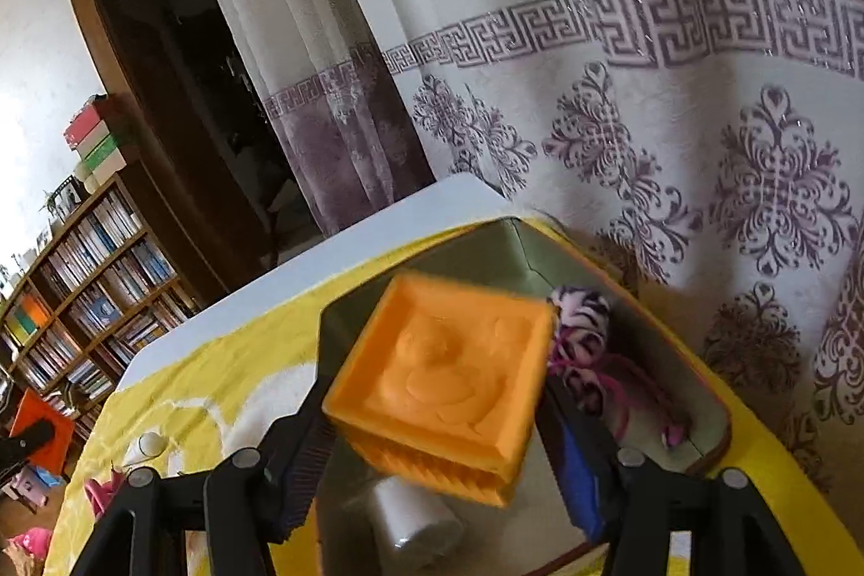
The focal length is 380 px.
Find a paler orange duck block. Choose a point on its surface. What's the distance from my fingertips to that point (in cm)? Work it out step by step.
Where the fingertips would meet: at (440, 388), depth ≈ 12.9 cm
Paler orange duck block: at (446, 382), depth ≈ 9.7 cm
Ahead = object depth − fingertip depth = 9.7 − 12.9 = -3.2 cm
Right of the fingertips ≈ 0.1 cm
Down from the fingertips ≈ -1.1 cm
Distance = √(ahead² + right² + down²) = √((-3.2)² + 0.1² + (-1.1)²) = 3.4 cm
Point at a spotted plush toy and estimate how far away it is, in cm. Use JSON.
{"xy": [583, 319], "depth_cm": 19.1}
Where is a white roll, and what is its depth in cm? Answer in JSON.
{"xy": [414, 526], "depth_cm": 14.7}
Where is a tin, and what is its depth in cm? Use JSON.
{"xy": [714, 407], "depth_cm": 11.9}
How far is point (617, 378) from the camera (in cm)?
18.2
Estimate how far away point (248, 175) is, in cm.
306.5
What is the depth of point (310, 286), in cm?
49.7
